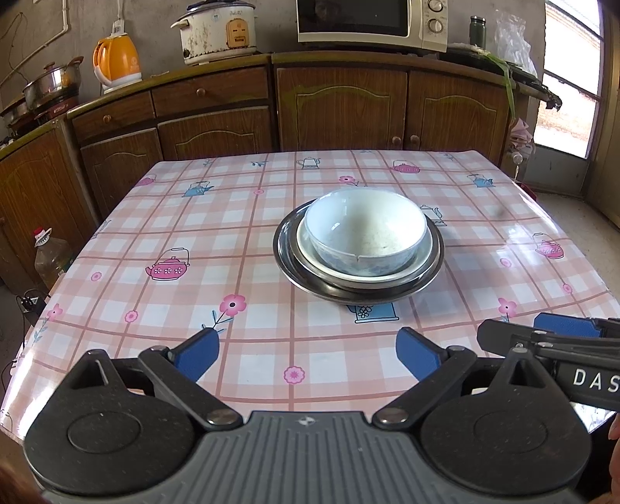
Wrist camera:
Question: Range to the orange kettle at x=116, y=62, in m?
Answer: 0.671 m.

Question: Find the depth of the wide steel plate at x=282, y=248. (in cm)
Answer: 34.9 cm.

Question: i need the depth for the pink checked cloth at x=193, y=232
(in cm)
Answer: 43.3 cm.

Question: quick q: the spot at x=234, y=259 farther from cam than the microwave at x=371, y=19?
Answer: Nope.

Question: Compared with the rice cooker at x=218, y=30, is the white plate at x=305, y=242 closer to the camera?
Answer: Yep.

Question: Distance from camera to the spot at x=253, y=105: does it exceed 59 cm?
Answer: Yep.

